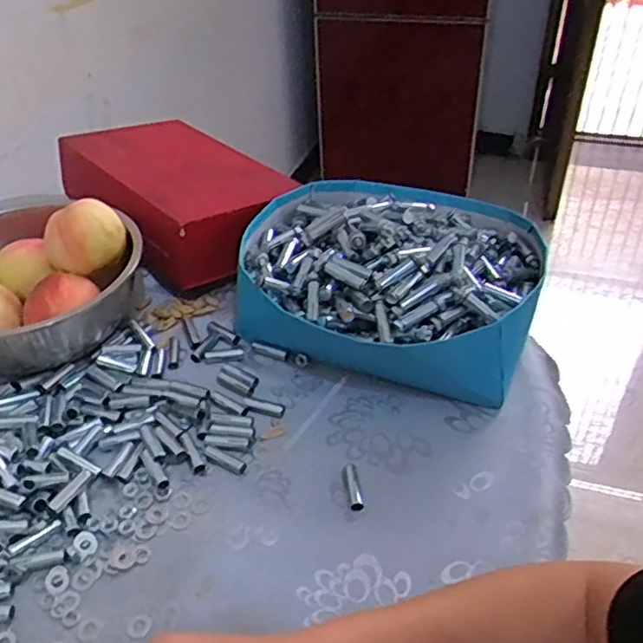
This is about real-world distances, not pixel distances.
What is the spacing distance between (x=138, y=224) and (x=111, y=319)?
118 millimetres

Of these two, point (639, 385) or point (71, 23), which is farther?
point (639, 385)

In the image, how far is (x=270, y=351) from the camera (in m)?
0.655

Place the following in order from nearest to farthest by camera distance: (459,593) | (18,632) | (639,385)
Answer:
(459,593) < (18,632) < (639,385)

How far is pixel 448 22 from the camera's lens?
5.774ft

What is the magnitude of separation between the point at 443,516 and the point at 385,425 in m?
0.104

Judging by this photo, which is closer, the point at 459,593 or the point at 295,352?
the point at 459,593

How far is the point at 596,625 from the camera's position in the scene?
1.251ft

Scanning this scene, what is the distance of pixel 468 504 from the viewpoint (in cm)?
51.4

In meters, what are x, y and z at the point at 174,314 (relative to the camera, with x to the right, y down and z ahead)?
(-0.161, -0.008, 0.701)

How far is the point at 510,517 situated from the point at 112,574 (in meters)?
0.308

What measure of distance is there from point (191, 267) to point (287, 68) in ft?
5.561

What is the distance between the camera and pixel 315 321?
0.570 m

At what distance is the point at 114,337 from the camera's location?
2.142 ft

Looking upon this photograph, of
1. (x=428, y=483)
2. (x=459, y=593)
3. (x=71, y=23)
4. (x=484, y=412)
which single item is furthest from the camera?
(x=71, y=23)

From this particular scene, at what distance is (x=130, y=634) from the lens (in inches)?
17.38

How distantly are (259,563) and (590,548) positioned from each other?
1.054 metres

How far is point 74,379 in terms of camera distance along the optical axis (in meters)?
0.618

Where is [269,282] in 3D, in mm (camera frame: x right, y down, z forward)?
(-48, -36, 588)

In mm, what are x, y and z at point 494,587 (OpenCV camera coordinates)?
(107, 164, 394)

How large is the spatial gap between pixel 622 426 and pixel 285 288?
4.072 feet

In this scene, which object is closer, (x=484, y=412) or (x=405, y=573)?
(x=405, y=573)

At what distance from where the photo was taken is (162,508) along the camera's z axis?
51.7cm
